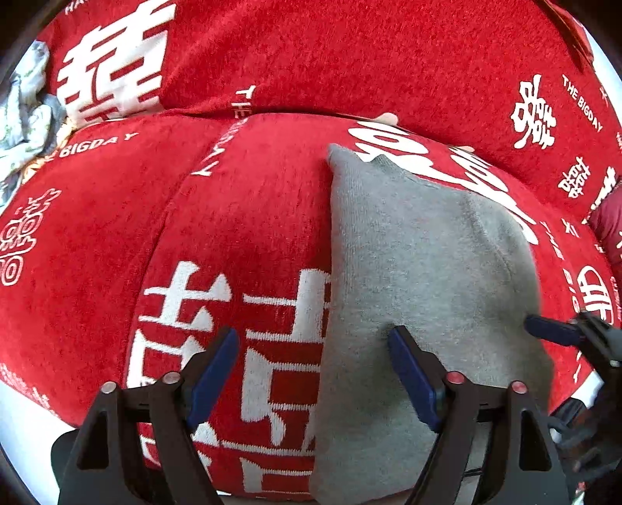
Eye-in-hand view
Comparing how far the spot at <433, 347> and the spot at <243, 258> are from the camera, the farther is the spot at <243, 258>.
Of the spot at <383, 77> and the spot at <404, 133>, the camera is farther from the spot at <404, 133>.
The nearer to the camera, of the spot at <143, 316> and the spot at <464, 337>, is the spot at <464, 337>.
The spot at <297, 219> sits two hundred ten millimetres from the camera.
In the real scene, the spot at <464, 337> and the spot at <143, 316> are separated by two hundred thirty-eight millimetres, point to point.
The spot at <404, 133> and the spot at <297, 219> are three hundred twenty-three millimetres apart.
